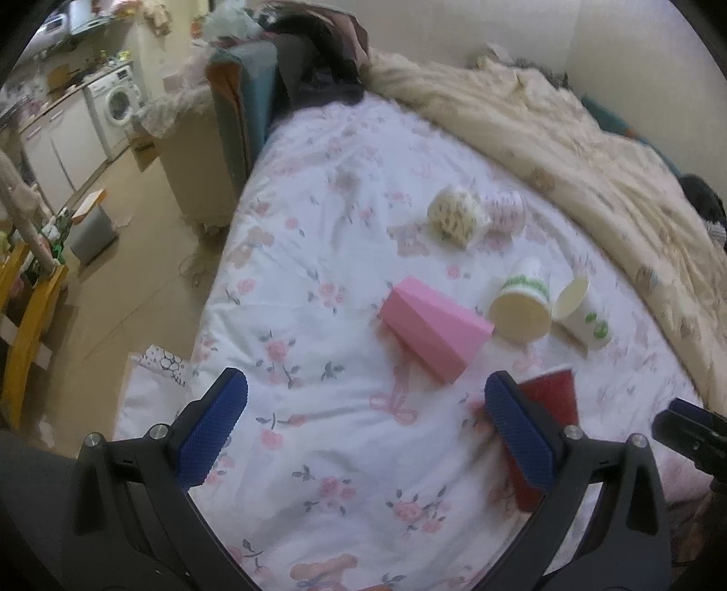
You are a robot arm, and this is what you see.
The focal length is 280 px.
[request] How far off is the spot at pixel (588,370) from whoever took this picture (cm)? Digits only.
[reply] 26.3
[request] How far does the camera sit from the faceted cup seen at (434,328) (cm)? Digits only.
[reply] 22.7
[request] Which of the bed seen at (346,455) or the spot at pixel (268,171) is the shorter distance from the camera?
[reply] bed seen at (346,455)
